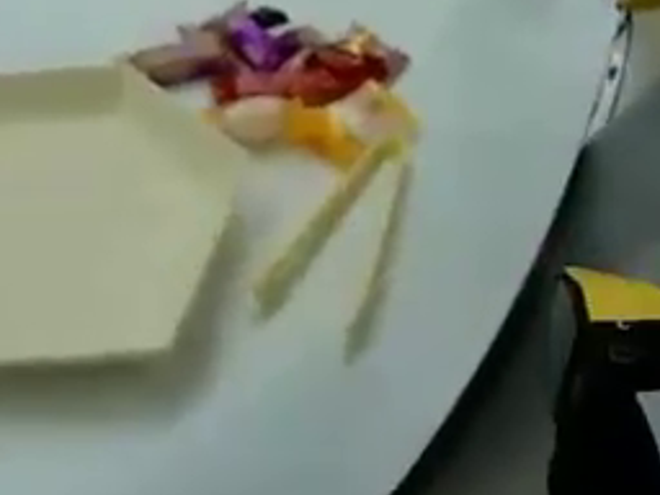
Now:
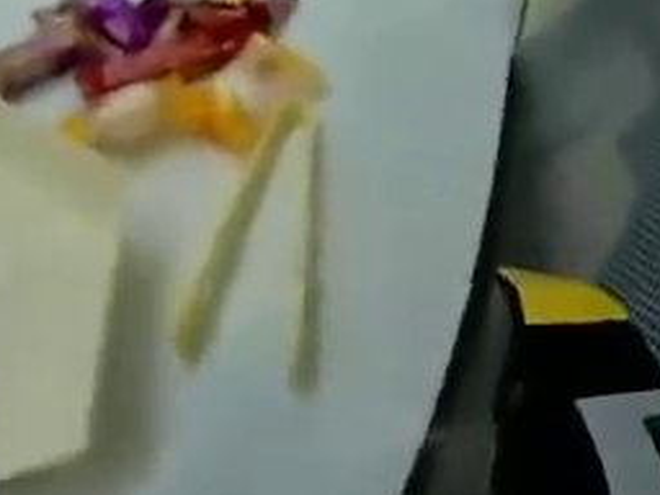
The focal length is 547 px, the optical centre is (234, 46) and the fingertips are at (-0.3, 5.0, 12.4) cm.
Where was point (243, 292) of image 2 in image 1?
[320, 273]
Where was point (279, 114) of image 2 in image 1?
[378, 146]
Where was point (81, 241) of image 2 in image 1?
[197, 205]
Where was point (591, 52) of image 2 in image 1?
[653, 143]
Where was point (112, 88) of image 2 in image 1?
[242, 96]
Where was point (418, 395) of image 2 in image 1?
[448, 383]
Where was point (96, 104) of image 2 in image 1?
[226, 106]
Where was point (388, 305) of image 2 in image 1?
[438, 307]
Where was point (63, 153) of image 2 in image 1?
[200, 134]
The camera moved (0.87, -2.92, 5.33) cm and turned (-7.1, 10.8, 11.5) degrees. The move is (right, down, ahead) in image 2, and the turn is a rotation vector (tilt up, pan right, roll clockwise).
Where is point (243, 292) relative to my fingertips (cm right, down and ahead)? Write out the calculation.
Same point in image 1: (320, 273)
Lens distortion: significant, but it mostly cancels in the depth
Without the rotation = (320, 273) rotated by (7.1, -10.8, -11.5) degrees = (250, 184)
Parallax in y = 184 - 292 = -108 px
Pixels from centre = 184 - 46 = 138 px
Depth = (focal length * move down - pixels from centre * move ahead) / parallax = (547 * (-2.92) - 138 * 5.33) / (-108) = (-1597.24 - 735.54) / (-108) = -2332.78 / (-108) = 21.6 cm
Right of the camera ≈ 0.4 cm
Down from the camera ≈ 10.5 cm
Offset = (right, down, depth) - fingertips = (0.4, 10.5, 21.6) - (-0.3, 5.0, 12.4) = (0.7, 5.5, 9.2) cm
Between the fingers? no
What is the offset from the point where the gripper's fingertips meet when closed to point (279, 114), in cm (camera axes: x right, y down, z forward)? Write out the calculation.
Same point in image 1: (378, 146)
Lens distortion: small
Without the rotation = (378, 146) rotated by (7.1, -10.8, -11.5) degrees = (281, 56)
Parallax in y = 56 - 114 = -58 px
Pixels from centre = 56 - 46 = 10 px
Depth = (focal length * move down - pixels from centre * move ahead) / parallax = (547 * (-2.92) - 10 * 5.33) / (-58) = (-1597.24 - 53.3) / (-58) = -1650.54 / (-58) = 28.5 cm
Right of the camera = (x - centre x) * depth / focal length = (279 - 234) * 28.5 / 547 = 2.3 cm
Down from the camera = (y - centre y) * depth / focal length = (114 - 46) * 28.5 / 547 = 3.5 cm
Offset = (right, down, depth) - fingertips = (2.3, 3.5, 28.5) - (-0.3, 5.0, 12.4) = (2.6, -1.5, 16.1) cm
Between the fingers? no
